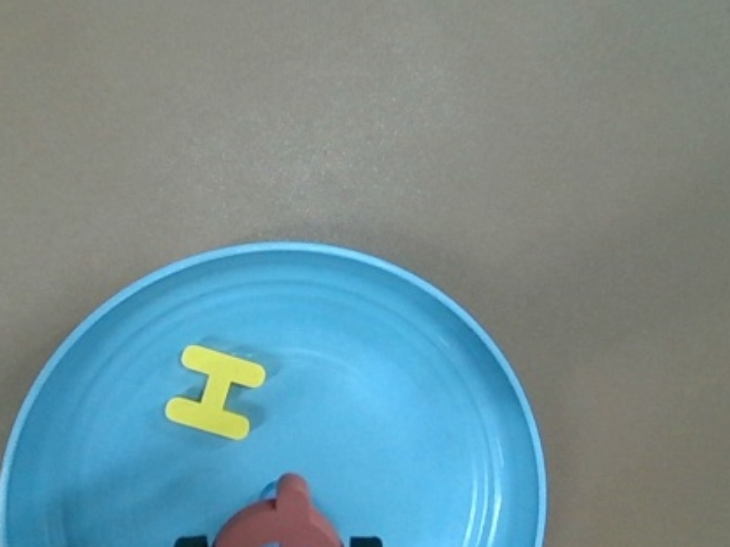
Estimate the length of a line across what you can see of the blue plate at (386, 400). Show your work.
Actual span ≈ 18.9 cm
Opposite edges: (5, 453), (537, 440)
Apparent span = √((537 - 5)² + (453 - 440)²) = 532 px
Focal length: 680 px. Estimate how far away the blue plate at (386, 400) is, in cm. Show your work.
Depth = focal length × actual span / apparent span = 680 × 18.9 / 532 = 24.2 cm
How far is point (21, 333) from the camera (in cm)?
25.3
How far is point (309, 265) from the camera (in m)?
0.25
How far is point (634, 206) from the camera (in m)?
0.28
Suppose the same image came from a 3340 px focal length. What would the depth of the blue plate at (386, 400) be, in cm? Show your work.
Depth = focal length × actual span / apparent span = 3340 × 18.9 / 532 = 118.7 cm
